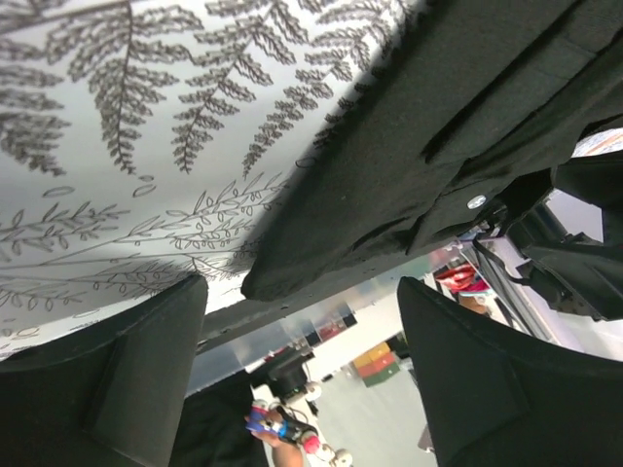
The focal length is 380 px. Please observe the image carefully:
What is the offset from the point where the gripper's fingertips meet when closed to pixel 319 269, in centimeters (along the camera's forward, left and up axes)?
(2.3, -0.8, 0.4)

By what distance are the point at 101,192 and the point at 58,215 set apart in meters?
0.010

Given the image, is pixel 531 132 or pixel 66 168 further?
pixel 531 132

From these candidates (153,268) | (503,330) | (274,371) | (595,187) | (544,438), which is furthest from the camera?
(274,371)

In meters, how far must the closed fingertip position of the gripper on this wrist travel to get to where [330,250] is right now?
0.020

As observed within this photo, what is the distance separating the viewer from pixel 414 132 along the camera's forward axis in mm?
115

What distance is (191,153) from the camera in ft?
0.269

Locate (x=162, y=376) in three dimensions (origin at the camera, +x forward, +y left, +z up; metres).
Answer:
(0.103, 0.039, -0.038)

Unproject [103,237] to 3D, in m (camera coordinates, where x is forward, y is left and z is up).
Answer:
(0.094, 0.049, 0.000)

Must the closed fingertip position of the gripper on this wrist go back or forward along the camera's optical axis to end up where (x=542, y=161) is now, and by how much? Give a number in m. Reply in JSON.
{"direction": "forward", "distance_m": 0.036}

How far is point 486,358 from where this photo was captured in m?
0.076

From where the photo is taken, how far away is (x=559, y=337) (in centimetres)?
69.2

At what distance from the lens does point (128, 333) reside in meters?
0.086

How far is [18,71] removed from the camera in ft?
0.163

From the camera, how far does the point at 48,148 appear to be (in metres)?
0.062

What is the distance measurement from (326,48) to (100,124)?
0.044 metres

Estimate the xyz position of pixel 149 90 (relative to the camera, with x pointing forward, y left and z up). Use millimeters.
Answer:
(62, 25, 24)

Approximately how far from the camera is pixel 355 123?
0.094 metres

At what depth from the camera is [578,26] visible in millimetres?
101

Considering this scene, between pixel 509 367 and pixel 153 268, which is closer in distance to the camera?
pixel 509 367

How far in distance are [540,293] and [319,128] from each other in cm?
46.8

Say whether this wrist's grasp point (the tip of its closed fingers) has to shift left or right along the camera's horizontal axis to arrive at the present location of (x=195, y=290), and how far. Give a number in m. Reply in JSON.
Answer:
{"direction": "left", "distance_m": 0.037}

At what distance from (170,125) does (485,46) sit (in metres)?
0.076

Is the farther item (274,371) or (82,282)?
(274,371)

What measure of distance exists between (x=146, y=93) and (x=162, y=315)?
62 millimetres

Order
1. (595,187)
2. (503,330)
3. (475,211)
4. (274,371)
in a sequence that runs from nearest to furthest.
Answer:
(503,330), (475,211), (595,187), (274,371)

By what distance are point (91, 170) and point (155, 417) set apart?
65mm
